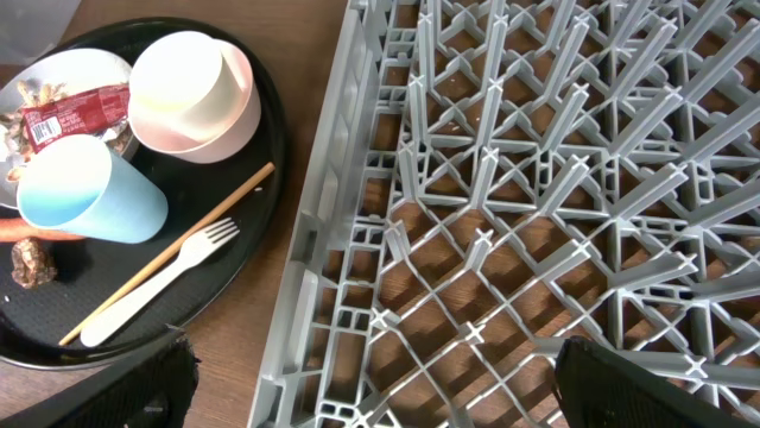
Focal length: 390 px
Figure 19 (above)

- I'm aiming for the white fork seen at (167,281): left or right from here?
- Hmm, left.
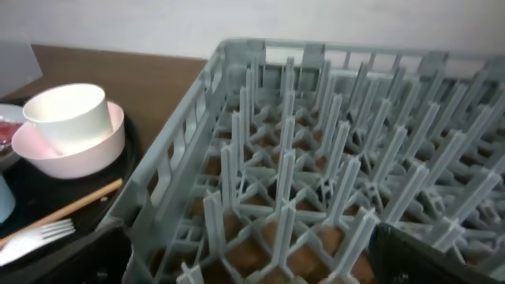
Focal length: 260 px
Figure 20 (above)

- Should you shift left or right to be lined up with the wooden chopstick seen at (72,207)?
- The wooden chopstick seen at (72,207)? left.
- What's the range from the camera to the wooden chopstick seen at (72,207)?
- I'd estimate 26.6 cm.
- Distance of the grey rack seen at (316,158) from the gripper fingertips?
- That's about 25.7 cm.
